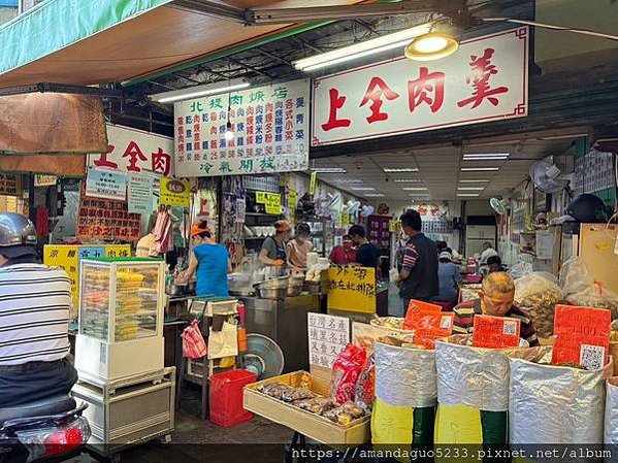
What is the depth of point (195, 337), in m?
4.523
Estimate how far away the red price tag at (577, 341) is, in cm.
161.8
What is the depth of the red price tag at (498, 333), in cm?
181.6
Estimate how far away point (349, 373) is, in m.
2.184
